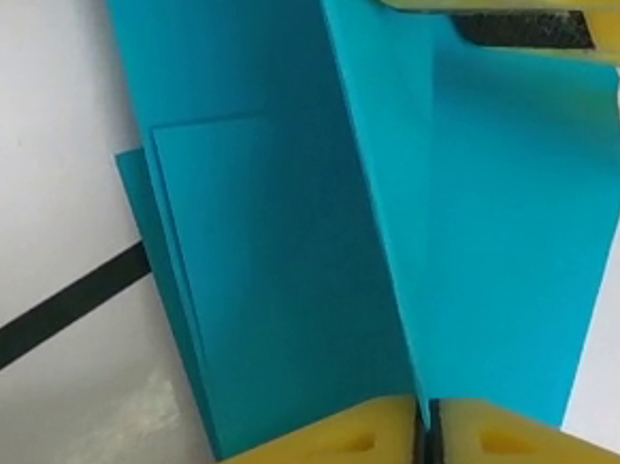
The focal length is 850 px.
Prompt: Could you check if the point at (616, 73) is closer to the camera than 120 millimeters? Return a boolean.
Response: false

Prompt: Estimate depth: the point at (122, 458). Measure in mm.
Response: 102

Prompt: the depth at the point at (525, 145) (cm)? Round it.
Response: 13

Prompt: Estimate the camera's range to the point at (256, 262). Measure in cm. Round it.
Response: 11

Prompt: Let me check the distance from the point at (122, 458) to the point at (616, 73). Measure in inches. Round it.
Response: 4

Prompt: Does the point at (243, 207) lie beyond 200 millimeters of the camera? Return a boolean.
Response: false

